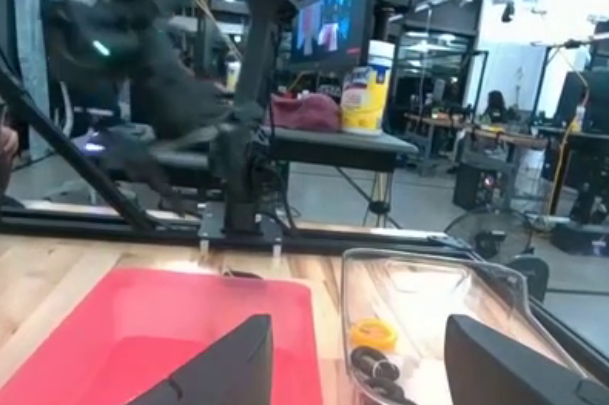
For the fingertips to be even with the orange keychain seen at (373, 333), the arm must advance 378 millimeters.
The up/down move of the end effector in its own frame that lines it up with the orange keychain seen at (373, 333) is 217 millimeters down.
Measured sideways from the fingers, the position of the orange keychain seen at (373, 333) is 51 millimeters right.
